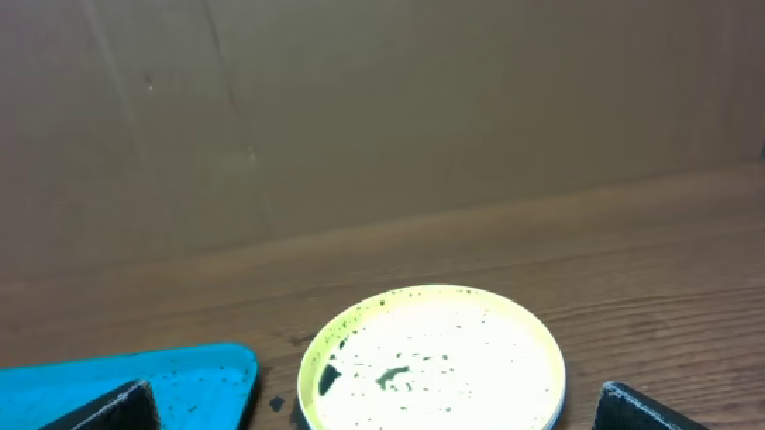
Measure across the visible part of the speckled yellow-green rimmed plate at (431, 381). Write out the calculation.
True size ≈ 18.0 cm
Opposite edges: (297, 388), (564, 388)
Size in pixels = 564 - 297 = 267 px
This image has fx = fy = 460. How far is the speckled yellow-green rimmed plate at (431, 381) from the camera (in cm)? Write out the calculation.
Distance from the camera = focal length * true size / size in pixels = 460 * 18.0 / 267 = 31.0 cm
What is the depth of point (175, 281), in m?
0.586
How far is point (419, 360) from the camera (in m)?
0.352
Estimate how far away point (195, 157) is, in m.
0.597
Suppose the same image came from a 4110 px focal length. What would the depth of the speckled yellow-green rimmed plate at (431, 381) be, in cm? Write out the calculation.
Distance from the camera = focal length * true size / size in pixels = 4110 * 18.0 / 267 = 277.1 cm
